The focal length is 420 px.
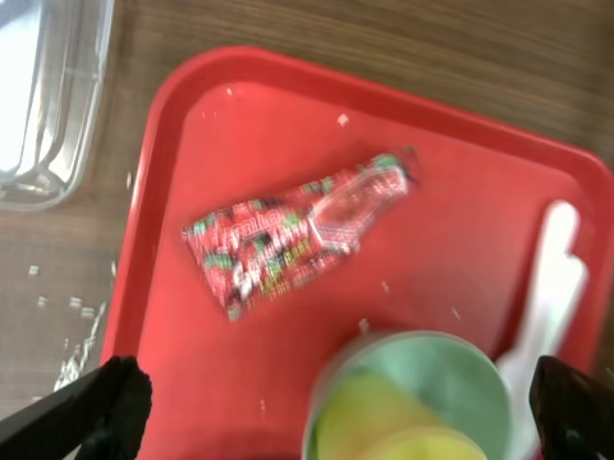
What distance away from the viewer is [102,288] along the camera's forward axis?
22.9 cm

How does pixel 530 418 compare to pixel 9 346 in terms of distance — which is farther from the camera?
pixel 530 418

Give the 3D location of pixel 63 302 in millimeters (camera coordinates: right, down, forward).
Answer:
(-127, 38, 226)

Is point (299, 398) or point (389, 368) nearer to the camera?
point (389, 368)

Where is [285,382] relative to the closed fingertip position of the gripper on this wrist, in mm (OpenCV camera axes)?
(-19, 56, 152)

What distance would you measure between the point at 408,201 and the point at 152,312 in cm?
15.8

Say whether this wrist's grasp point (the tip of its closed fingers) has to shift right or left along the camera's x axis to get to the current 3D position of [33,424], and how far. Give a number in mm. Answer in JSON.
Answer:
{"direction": "left", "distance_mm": 49}

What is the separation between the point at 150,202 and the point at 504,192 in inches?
8.29

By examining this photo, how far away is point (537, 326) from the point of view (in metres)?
0.265

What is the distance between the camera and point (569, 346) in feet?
0.893

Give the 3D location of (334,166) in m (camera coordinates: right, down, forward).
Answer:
(0.016, -0.036, 0.239)

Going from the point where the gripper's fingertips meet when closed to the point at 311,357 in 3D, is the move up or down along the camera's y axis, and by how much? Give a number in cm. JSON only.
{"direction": "down", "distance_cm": 4.2}

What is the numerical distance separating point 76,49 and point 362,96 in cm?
14.5

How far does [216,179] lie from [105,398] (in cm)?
16.0

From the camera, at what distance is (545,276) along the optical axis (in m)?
0.261

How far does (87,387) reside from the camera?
0.079m

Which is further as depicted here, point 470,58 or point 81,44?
point 470,58

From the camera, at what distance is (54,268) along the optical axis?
0.224 meters

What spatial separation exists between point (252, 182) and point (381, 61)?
104mm

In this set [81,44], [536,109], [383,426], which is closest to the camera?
[383,426]

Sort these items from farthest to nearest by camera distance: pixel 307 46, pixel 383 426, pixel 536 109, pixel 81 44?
pixel 536 109, pixel 307 46, pixel 81 44, pixel 383 426

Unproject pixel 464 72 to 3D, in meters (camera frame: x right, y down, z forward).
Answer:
(0.098, -0.098, 0.250)

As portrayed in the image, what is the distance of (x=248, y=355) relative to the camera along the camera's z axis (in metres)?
0.242

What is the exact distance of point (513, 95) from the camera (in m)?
0.256

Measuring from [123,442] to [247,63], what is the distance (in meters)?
0.183

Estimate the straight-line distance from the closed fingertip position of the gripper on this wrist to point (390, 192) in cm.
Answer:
14.9

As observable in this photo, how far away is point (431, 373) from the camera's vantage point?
0.227 meters
